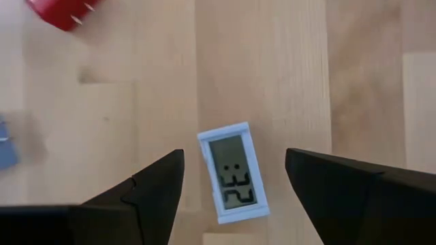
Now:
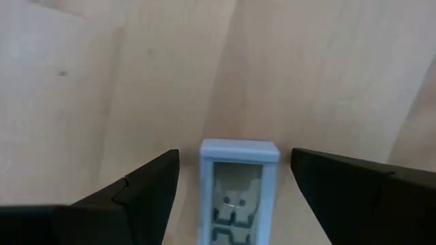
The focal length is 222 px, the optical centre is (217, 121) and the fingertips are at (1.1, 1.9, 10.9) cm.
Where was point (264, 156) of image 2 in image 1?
[238, 128]
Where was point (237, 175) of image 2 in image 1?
[227, 147]
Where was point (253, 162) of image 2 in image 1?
[233, 135]
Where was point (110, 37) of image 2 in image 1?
[129, 89]
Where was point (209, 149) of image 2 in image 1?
[202, 134]
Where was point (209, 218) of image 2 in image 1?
[218, 185]
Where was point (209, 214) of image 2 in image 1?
[217, 181]
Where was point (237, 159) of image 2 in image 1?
[222, 135]
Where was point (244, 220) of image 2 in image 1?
[243, 179]
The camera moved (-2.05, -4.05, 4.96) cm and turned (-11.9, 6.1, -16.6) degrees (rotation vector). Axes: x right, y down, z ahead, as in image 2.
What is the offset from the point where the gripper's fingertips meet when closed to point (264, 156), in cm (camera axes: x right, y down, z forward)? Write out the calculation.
Match in image 1: (238, 128)
Lens distortion: small
Without the rotation = (238, 128) rotated by (11.9, -6.1, 16.6) degrees = (218, 85)
Shift in y = 85 − 156 = -71 px
Pixels from centre = 85 − 121 = -36 px
Depth = (focal length × move down − pixels from centre × move ahead) / shift = (222 × (-4.05) − (-36) × 4.96) / (-71) = (-899.1 − (-178.56)) / (-71) = -720.54 / (-71) = 10.1 cm
Right of the camera = (x − centre x) × depth / focal length = (264 − 217) × 10.1 / 222 = 2.1 cm
Down from the camera = (y − centre y) × depth / focal length = (156 − 121) × 10.1 / 222 = 1.6 cm
From the fingertips = (right, down, depth) − fingertips = (2.1, 1.6, 10.1) − (1.1, 1.9, 10.9) = (1.0, -0.3, -0.8) cm
Would the fingertips close on that exact spot? yes
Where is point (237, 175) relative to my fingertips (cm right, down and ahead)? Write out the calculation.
Match in image 1: (227, 147)
Lens distortion: small
Without the rotation = (227, 147) rotated by (11.9, -6.1, 16.6) degrees = (202, 100)
Shift in y = 100 − 175 = -75 px
Pixels from centre = 100 − 121 = -21 px
Depth = (focal length × move down − pixels from centre × move ahead) / shift = (222 × (-4.05) − (-21) × 4.96) / (-75) = (-899.1 − (-104.16)) / (-75) = -794.94 / (-75) = 10.6 cm
Right of the camera = (x − centre x) × depth / focal length = (237 − 217) × 10.6 / 222 = 1.0 cm
Down from the camera = (y − centre y) × depth / focal length = (175 − 121) × 10.6 / 222 = 2.6 cm
From the fingertips = (right, down, depth) − fingertips = (1.0, 2.6, 10.6) − (1.1, 1.9, 10.9) = (-0.1, 0.7, -0.3) cm
Would the fingertips close on that exact spot? yes
